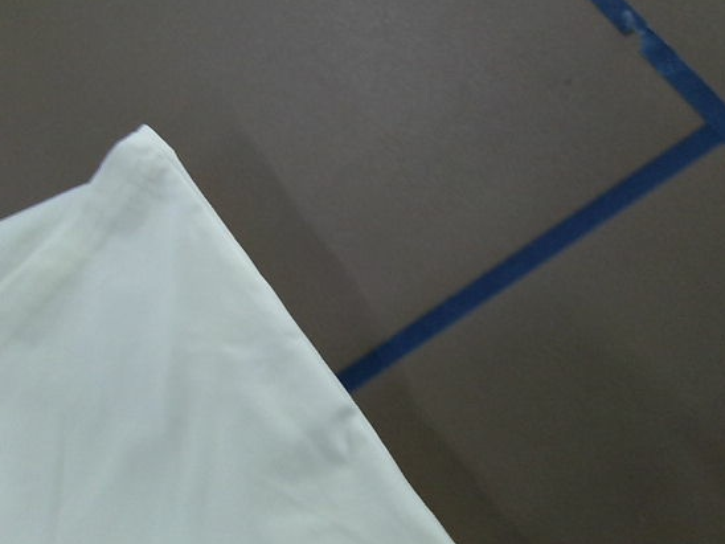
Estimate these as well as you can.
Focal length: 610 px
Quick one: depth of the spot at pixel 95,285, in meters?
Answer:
around 0.285 m
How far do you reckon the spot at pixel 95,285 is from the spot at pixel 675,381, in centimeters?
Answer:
around 24.9 cm
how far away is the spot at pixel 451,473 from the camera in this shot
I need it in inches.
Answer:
around 9.3 in
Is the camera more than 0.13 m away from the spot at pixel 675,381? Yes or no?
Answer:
yes
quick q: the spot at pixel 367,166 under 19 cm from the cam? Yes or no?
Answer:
no
